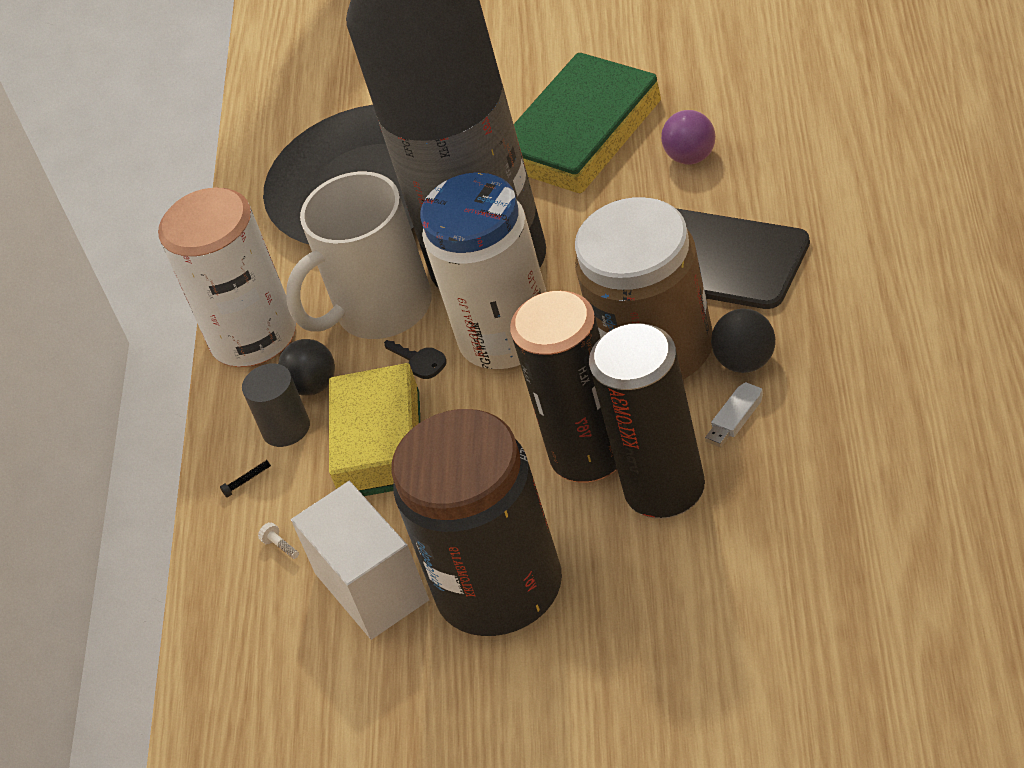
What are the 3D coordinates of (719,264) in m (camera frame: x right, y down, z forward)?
(0.145, -0.084, 1.527)

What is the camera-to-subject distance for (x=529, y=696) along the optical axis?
132.8 cm

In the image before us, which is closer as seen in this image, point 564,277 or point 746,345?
point 746,345

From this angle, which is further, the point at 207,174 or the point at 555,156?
the point at 207,174

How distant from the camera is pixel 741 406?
1437 mm

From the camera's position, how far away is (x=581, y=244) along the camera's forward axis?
1.419 metres

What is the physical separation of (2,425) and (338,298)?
2.216ft

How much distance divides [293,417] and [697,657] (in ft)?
1.129

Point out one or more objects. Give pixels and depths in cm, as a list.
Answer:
- key (420, 360): 153.1 cm
- can (648, 420): 132.3 cm

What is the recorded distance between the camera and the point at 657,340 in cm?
131.8

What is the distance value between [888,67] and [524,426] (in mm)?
416

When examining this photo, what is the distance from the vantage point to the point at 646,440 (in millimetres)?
1337

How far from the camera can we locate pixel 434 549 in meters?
1.300

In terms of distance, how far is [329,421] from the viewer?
1.475 metres

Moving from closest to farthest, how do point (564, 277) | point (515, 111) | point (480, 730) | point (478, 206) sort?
point (480, 730), point (478, 206), point (564, 277), point (515, 111)

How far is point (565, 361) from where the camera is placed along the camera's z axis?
134.1cm

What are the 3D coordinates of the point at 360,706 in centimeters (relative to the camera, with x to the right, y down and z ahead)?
(-9.4, 19.9, 134.9)

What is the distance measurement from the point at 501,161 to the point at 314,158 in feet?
0.829
